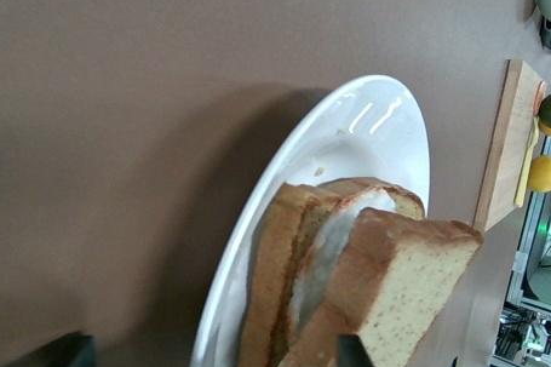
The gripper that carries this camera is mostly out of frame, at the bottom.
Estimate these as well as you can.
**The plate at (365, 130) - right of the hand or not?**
yes

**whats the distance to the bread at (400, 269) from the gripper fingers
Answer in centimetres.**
7.0

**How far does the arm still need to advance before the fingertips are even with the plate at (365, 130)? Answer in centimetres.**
6.2

